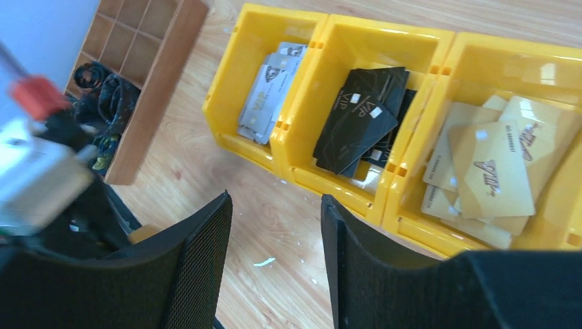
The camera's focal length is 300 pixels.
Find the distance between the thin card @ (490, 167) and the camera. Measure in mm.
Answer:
264 millimetres
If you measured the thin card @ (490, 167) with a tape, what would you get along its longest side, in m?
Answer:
0.084 metres
